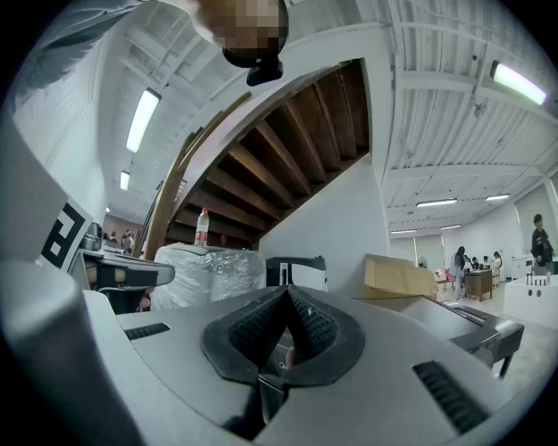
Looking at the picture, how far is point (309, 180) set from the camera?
1.670 metres

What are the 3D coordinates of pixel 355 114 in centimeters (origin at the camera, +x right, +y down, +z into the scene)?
(79.4, -113.6, 105.2)

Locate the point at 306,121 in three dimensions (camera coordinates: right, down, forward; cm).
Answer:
(23.8, -89.6, 100.6)

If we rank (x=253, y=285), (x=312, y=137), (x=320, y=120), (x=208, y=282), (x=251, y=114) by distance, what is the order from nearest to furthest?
(x=208, y=282) < (x=253, y=285) < (x=251, y=114) < (x=320, y=120) < (x=312, y=137)

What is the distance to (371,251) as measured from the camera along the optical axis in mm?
1294

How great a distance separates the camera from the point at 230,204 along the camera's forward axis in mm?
1426

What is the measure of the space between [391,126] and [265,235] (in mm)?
2083

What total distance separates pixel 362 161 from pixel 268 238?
171.0 centimetres

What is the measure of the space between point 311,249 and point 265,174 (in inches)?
40.52

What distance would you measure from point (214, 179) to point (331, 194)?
135.6 cm

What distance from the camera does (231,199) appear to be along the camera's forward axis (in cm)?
135.3

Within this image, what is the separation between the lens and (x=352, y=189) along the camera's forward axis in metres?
1.534

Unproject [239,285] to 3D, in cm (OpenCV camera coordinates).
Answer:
(-18.6, 29.6, 59.2)

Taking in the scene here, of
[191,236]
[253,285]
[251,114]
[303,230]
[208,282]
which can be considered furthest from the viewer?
[303,230]

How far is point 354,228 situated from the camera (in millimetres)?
1437

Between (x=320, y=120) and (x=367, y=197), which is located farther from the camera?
(x=367, y=197)

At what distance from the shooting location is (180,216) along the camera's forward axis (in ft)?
3.756

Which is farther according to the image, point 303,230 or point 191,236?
point 303,230

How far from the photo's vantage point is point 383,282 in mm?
711

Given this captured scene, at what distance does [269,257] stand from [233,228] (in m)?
0.644

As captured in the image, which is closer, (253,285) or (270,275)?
(253,285)

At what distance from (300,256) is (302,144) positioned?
1.282 m

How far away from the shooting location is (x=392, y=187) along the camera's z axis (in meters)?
2.188
